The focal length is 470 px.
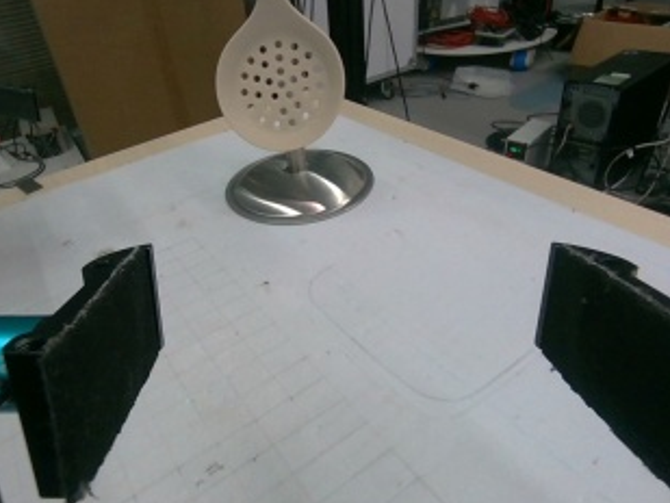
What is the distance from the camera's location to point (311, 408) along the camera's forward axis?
10.37 inches

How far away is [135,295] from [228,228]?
340 millimetres

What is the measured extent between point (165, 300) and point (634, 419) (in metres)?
0.32

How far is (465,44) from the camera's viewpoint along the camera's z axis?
8.856 feet

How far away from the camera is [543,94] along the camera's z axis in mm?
2414

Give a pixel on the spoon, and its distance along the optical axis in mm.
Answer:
(278, 74), 400 mm

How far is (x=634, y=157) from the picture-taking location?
155.9cm

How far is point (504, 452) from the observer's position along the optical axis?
23.8 centimetres

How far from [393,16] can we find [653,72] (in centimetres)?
130.4

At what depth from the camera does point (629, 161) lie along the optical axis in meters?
1.58

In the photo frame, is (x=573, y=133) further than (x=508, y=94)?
No

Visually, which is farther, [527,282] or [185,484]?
[527,282]

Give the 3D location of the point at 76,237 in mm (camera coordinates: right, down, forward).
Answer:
(-244, -13, 426)

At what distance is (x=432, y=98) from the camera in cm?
249.2

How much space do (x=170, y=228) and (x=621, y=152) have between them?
1.59 meters

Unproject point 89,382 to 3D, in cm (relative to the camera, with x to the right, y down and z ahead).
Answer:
(-3.6, 1.9, 6.7)

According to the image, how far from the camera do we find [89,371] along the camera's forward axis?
67 millimetres

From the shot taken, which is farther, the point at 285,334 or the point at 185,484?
the point at 285,334
